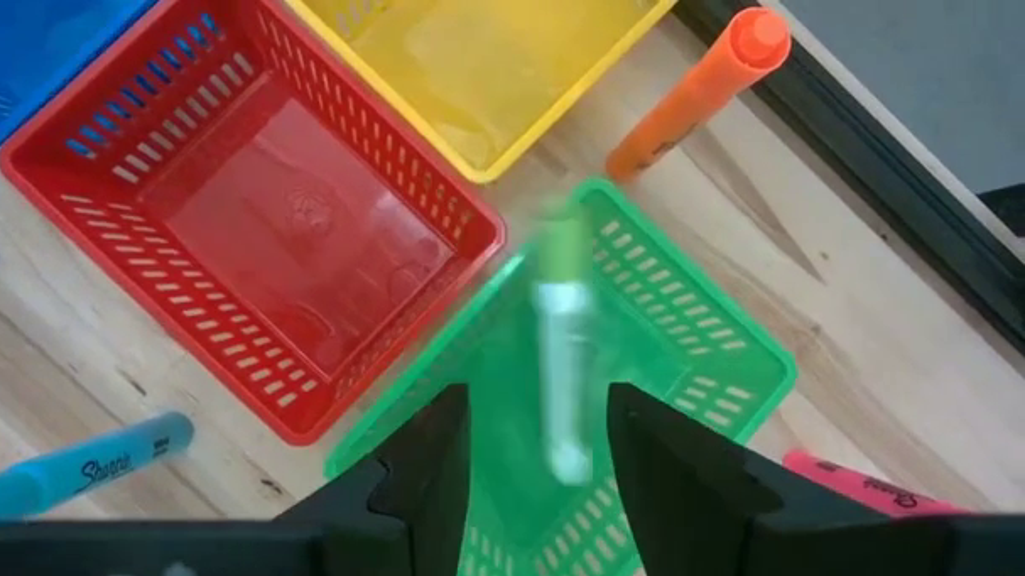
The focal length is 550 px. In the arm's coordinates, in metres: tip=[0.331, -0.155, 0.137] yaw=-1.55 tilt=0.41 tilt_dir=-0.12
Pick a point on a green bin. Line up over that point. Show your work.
Green bin: at (688, 362)
Spot straight below the gripper: (489, 359)
Gap right in the picture ≈ 0.095 m
Gap up in the picture ≈ -0.001 m
Picture right, in the arm's axes = (cos(yaw), sin(yaw)) = (cos(-1.55), sin(-1.55)) = (0.021, -1.000)
Picture up, in the arm's axes = (-sin(yaw), cos(yaw)) = (1.000, 0.021)
Move = gap right × picture right + gap up × picture up = 0.095 × (0.021, -1.000) + (-0.001) × (1.000, 0.021) = (0.001, -0.095) m
New position = tip + move = (0.331, -0.155) + (0.001, -0.095) = (0.332, -0.250) m
Length of the move = √(0.001² + (-0.095)²) = 0.095 m
Lined up before the move (within 0.02 m)? 0.095 ≥ 0.02, so no
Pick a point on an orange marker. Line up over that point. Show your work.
Orange marker: at (688, 102)
Spot straight below the gripper: (489, 359)
Gap right in the picture ≈ 0.061 m
Gap up in the picture ≈ 0.091 m
Picture right, in the arm's axes = (cos(yaw), sin(yaw)) = (cos(-1.55), sin(-1.55)) = (0.021, -1.000)
Picture up, in the arm's axes = (-sin(yaw), cos(yaw)) = (1.000, 0.021)
Move = gap right × picture right + gap up × picture up = 0.061 × (0.021, -1.000) + 0.091 × (1.000, 0.021) = (0.092, -0.059) m
New position = tip + move = (0.331, -0.155) + (0.092, -0.059) = (0.423, -0.214) m
Length of the move = √(0.092² + (-0.059)²) = 0.109 m
Lined up before the move (within 0.02 m)? 0.109 ≥ 0.02, so no
